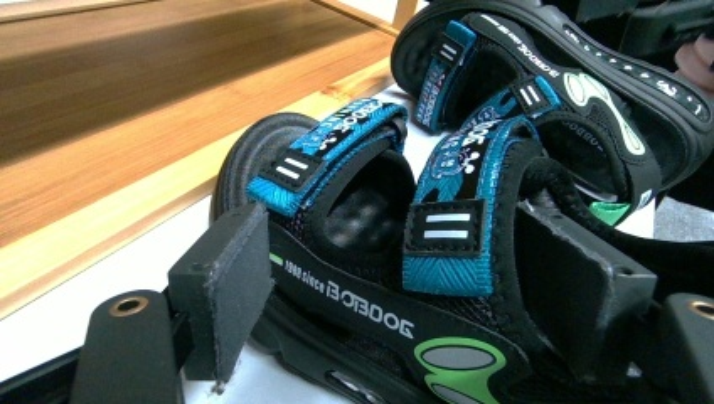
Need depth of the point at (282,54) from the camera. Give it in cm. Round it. The depth is 28 centimeters.
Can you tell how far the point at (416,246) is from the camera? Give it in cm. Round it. Approximately 9 centimeters.
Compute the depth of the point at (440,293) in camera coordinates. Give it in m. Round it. The point at (440,293) sits about 0.09 meters away.
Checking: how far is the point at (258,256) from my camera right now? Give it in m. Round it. I'd say 0.09 meters.
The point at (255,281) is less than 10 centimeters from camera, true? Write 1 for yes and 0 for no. 1
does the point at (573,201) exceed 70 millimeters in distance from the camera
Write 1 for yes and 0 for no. 1
